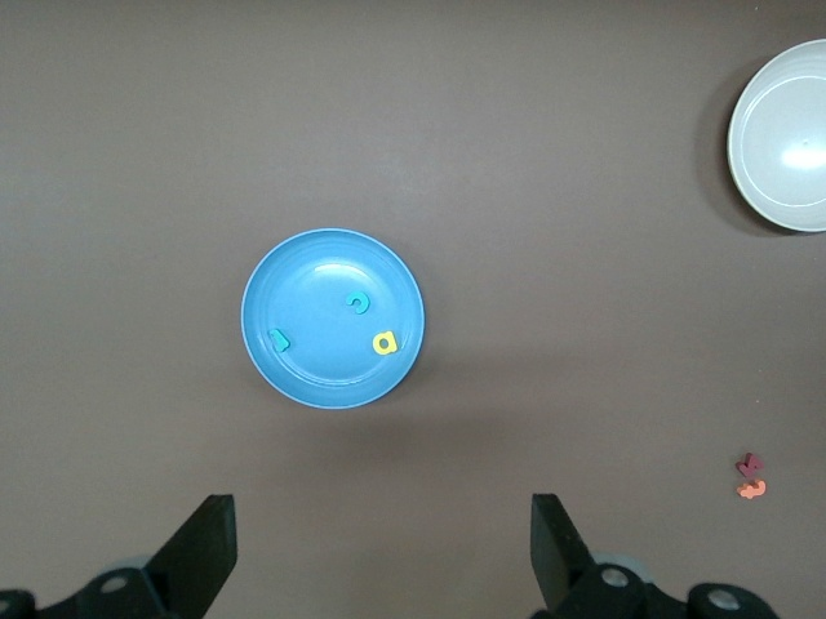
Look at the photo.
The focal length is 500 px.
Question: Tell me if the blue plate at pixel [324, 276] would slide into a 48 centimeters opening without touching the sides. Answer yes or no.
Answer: Yes

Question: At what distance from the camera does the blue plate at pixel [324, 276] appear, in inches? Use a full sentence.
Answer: The camera sees the blue plate at pixel [324, 276] at a depth of 21.9 inches.

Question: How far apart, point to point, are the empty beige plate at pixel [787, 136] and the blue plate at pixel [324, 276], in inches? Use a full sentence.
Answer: The vector from the empty beige plate at pixel [787, 136] to the blue plate at pixel [324, 276] has a length of 20.9 inches.

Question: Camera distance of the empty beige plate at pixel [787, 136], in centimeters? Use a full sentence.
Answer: From the lens, the empty beige plate at pixel [787, 136] is about 54.3 centimeters away.

